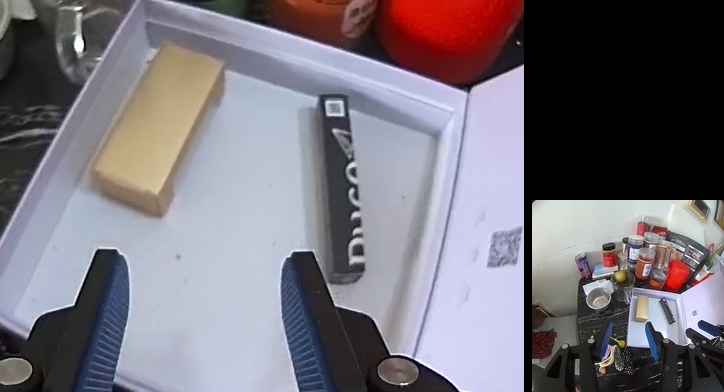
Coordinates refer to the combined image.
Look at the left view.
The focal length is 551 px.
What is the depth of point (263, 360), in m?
0.292
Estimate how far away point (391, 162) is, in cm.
34.9
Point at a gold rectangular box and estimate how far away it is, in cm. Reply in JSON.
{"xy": [160, 128], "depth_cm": 32.5}
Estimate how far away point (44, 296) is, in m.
0.313
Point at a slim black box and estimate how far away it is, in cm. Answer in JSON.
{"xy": [341, 186], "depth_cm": 31.5}
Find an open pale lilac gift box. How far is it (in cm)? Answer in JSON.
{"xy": [216, 314], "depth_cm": 30.6}
